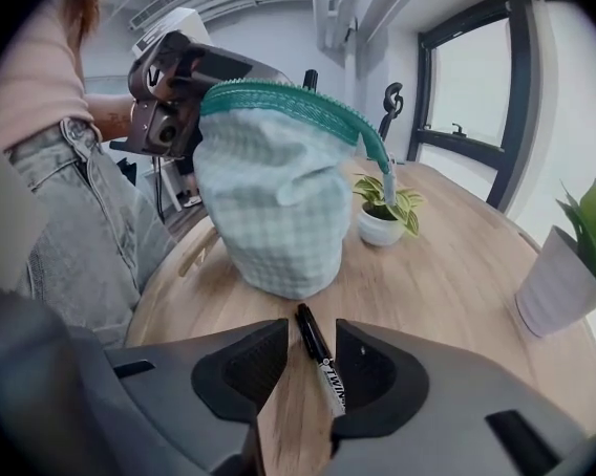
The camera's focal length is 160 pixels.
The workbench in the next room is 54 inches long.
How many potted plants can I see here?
There are two potted plants.

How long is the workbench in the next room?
54 inches

Tell me the distance between the camera and the point at (181, 251). In centimetres, please. Format: JSON
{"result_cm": 21.4}

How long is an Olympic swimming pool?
An Olympic swimming pool is 50 metres long.

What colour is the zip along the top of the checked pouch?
Green

Where along the depth axis is the point at (239, 317), counting from the camera in centimetres? Format: JSON
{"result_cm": 12.8}

How much distance separates the camera from the spot at (328, 372) in centimetres? Format: JSON
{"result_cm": 8.2}

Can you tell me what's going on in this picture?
A gripper reaches toward a black marker on a wooden table, with a checked zip pouch and potted plants nearby and a person in jeans at the left.

I'm wondering how far the point at (432, 224) is from the spot at (328, 372). In centimetres, please. Format: JSON
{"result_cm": 27.0}

